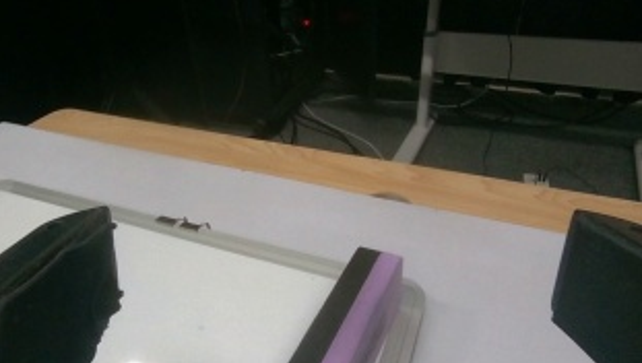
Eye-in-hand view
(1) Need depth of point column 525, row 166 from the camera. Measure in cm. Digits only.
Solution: 164.9
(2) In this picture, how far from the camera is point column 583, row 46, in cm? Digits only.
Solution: 150.8
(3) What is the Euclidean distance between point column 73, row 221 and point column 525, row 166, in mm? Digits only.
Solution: 1751
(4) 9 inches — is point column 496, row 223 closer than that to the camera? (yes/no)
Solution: no
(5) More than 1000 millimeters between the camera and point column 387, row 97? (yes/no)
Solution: yes
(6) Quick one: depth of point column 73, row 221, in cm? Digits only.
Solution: 7.6
